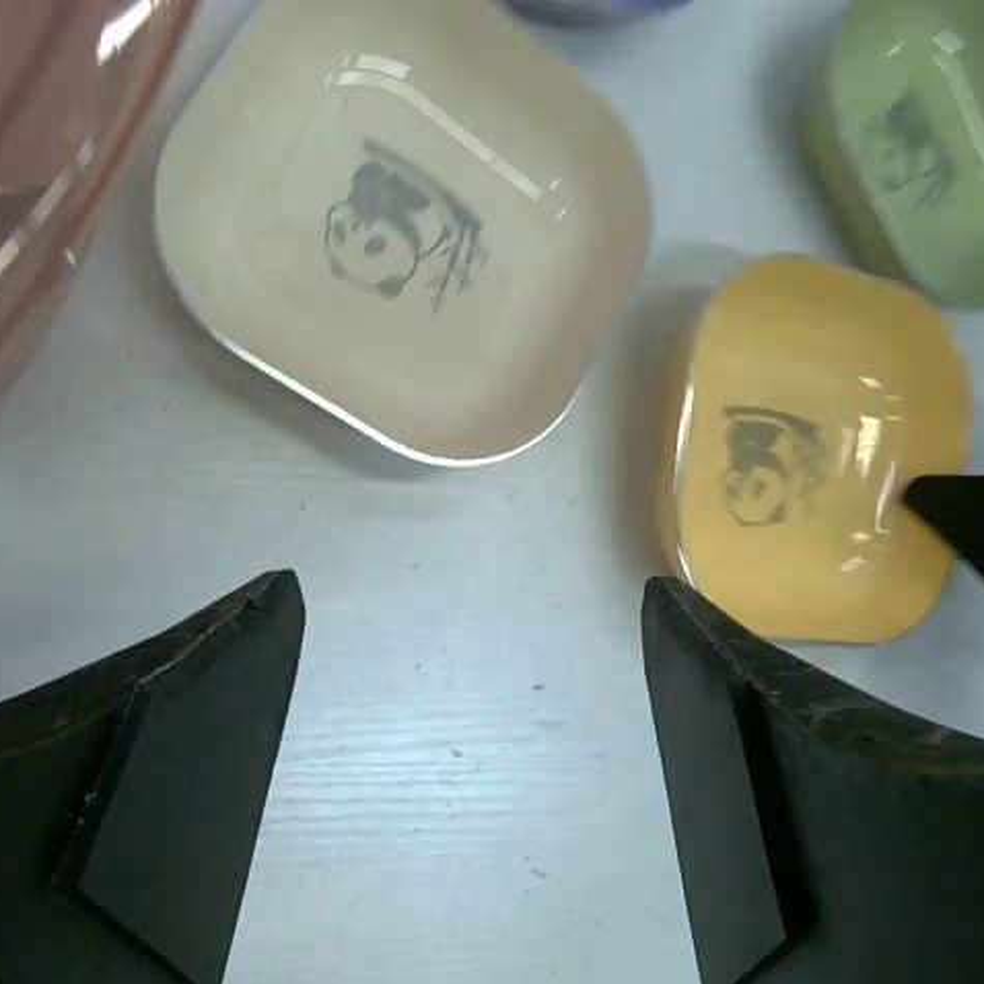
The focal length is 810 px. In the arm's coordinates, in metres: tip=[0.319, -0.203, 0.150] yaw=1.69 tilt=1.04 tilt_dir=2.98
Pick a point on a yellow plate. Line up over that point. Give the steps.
Yellow plate: at (822, 392)
Going straight down, the gripper lands at: (315, 586)
Error right in the picture ≈ 0.218 m
Error up in the picture ≈ 0.084 m
Picture right, in the arm's axes = (cos(yaw), sin(yaw)) = (cos(1.69), sin(1.69)) = (-0.119, 0.993)
Picture up, in the arm's axes = (-sin(yaw), cos(yaw)) = (-0.993, -0.119)
Move = error right * picture right + error up * picture up = 0.218 * (-0.119, 0.993) + 0.084 * (-0.993, -0.119) = (-0.109, 0.206) m
Target = tip + move = (0.319, -0.203) + (-0.109, 0.206) = (0.210, 0.003) m
Length of the move = sqrt((-0.109)^2 + 0.206^2) = 0.233 m
Lined up before moving (within 0.02 m)? 0.233 >= 0.02, so no
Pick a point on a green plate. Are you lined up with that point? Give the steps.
Green plate: at (945, 128)
Going straight down, the gripper lands at: (315, 586)
Error right in the picture ≈ 0.296 m
Error up in the picture ≈ 0.220 m
Picture right, in the arm's axes = (cos(yaw), sin(yaw)) = (cos(1.69), sin(1.69)) = (-0.119, 0.993)
Picture up, in the arm's axes = (-sin(yaw), cos(yaw)) = (-0.993, -0.119)
Move = error right * picture right + error up * picture up = 0.296 * (-0.119, 0.993) + 0.220 * (-0.993, -0.119) = (-0.254, 0.268) m
Target = tip + move = (0.319, -0.203) + (-0.254, 0.268) = (0.065, 0.065) m
Length of the move = sqrt((-0.254)^2 + 0.268^2) = 0.369 m
Lined up (within 0.02 m)? 0.369 >= 0.02, so no
